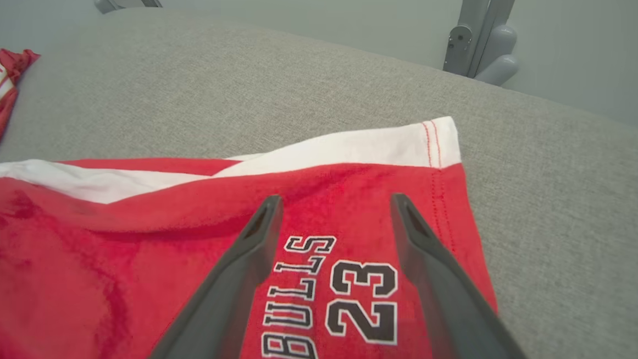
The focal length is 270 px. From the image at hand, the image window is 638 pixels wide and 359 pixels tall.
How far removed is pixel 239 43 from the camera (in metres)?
0.270

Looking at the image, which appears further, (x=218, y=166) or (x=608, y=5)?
(x=608, y=5)

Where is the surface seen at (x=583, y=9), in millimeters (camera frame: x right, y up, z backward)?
(328, 212, -309)

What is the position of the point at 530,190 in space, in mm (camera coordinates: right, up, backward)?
(117, -6, -144)

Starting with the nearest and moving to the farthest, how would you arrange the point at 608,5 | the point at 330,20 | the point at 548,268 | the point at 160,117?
1. the point at 548,268
2. the point at 160,117
3. the point at 608,5
4. the point at 330,20

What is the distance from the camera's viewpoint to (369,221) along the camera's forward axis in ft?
0.464

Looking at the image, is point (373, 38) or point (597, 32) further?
point (373, 38)

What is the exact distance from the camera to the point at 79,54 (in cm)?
32.4

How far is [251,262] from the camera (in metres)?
0.078

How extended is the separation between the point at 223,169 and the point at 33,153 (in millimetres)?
208

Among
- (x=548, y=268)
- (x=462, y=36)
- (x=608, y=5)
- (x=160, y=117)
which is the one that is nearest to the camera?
(x=548, y=268)

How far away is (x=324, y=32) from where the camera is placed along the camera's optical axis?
1.797ft

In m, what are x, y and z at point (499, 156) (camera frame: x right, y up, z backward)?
(0.109, 0.014, -0.159)

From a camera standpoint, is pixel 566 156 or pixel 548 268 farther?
pixel 566 156

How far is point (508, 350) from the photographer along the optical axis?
5.3 centimetres

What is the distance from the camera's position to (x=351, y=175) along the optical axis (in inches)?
6.25

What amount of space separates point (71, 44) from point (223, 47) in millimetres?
248

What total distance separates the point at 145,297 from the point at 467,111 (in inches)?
8.97

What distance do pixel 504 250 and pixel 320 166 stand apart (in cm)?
10.5

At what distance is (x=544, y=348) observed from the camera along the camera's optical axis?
10.8cm

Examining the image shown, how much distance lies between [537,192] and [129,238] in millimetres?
234

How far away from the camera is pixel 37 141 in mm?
248

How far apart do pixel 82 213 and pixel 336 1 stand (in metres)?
0.497
